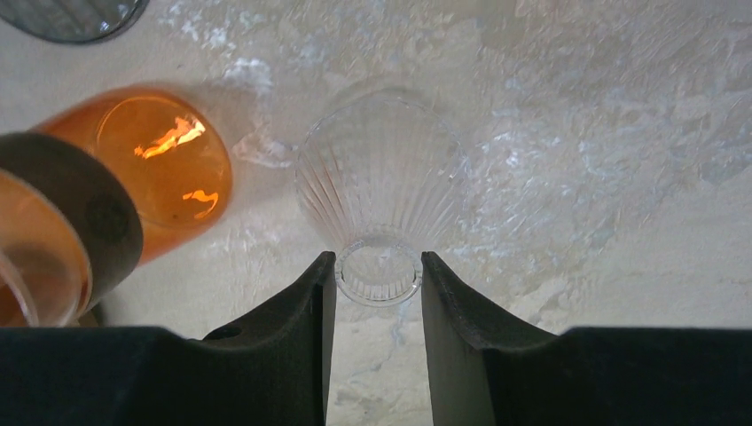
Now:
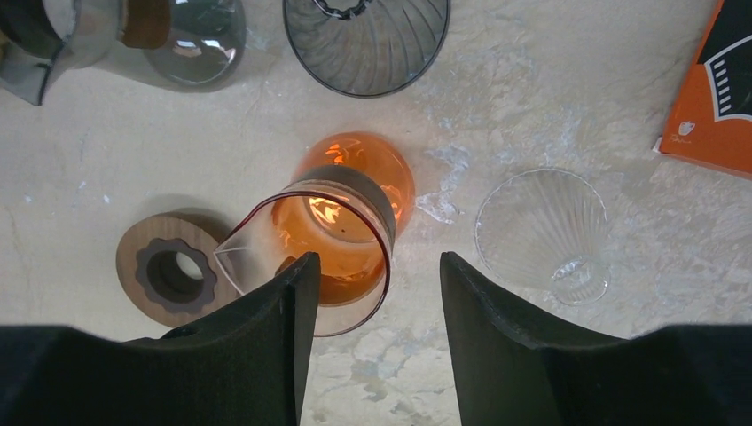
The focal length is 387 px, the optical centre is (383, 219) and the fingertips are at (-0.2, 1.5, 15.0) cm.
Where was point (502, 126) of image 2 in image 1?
[288, 12]
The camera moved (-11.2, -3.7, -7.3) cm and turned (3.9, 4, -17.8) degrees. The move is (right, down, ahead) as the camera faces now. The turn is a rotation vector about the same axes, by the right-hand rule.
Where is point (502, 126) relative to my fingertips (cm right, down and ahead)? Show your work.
In image 1: (288, 12)
Lens distortion: small
Without the rotation = (288, 12) rotated by (-3.9, -4, 17.8) degrees = (326, 19)
Disparity in x = 326 - 502 = -176 px
Pixels from centre = 326 - 383 = -57 px
Depth = (focal length × move right - pixels from centre × move ahead) / disparity = (387 × (-11.2) - (-57) × (-7.3)) / (-176) = (-4334.4 - 416.1) / (-176) = -4750.5 / (-176) = 27.0 cm
Right of the camera = (x - centre x) × depth / focal length = (502 - 383) × 27.0 / 387 = 8.3 cm
Down from the camera = (y - centre y) × depth / focal length = (126 - 219) × 27.0 / 387 = -6.5 cm
From the fingertips = (right, down, depth) - fingertips = (8.3, -6.5, 27.0) - (-0.2, 1.5, 15.0) = (8.5, -8.0, 12.0) cm
Between the fingers? no
